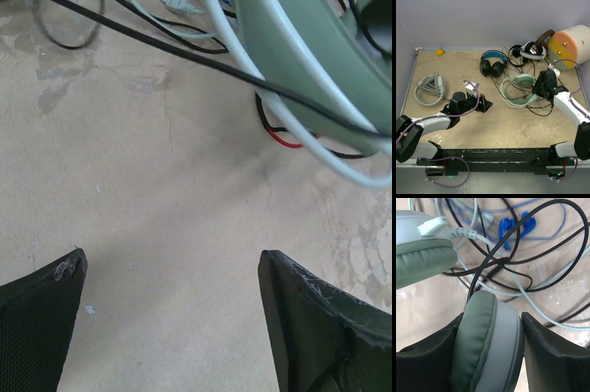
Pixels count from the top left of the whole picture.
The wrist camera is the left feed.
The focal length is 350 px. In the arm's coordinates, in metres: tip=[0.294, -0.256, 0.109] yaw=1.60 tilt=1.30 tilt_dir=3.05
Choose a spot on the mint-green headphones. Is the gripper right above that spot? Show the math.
Mint-green headphones: at (336, 65)
Spot straight below the gripper: (124, 296)
Gap right in the image ≈ 0.071 m
Gap up in the image ≈ 0.104 m
Image right, in the arm's axes = (cos(yaw), sin(yaw)) = (cos(1.60), sin(1.60)) = (-0.029, 1.000)
Image up, in the arm's axes = (-sin(yaw), cos(yaw)) = (-1.000, -0.029)
Move = gap right × image right + gap up × image up = 0.071 × (-0.029, 1.000) + 0.104 × (-1.000, -0.029) = (-0.106, 0.068) m
Target = tip + move = (0.294, -0.256) + (-0.106, 0.068) = (0.188, -0.188) m
Distance to move = √((-0.106)² + 0.068²) = 0.126 m
Lined up (within 0.02 m)? 0.126 ≥ 0.02, so no
